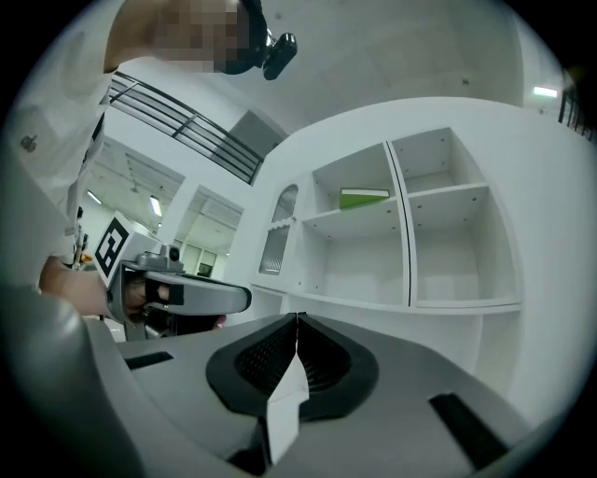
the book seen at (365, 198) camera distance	43 cm.
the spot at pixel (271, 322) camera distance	9 cm.
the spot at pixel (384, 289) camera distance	50 cm.
